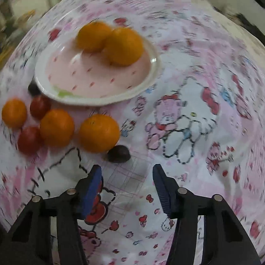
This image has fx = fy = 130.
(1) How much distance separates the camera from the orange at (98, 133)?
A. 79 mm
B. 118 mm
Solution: B. 118 mm
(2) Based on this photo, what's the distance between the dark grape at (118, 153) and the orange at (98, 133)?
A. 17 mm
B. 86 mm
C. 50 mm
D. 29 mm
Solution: D. 29 mm
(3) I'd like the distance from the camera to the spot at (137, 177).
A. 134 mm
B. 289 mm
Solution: A. 134 mm
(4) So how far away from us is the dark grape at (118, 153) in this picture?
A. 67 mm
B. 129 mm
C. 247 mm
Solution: B. 129 mm
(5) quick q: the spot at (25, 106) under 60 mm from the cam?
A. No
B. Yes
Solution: A. No
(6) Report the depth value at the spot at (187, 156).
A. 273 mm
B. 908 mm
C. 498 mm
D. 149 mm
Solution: D. 149 mm
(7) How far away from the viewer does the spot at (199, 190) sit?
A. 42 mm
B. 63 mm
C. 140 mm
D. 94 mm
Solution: C. 140 mm
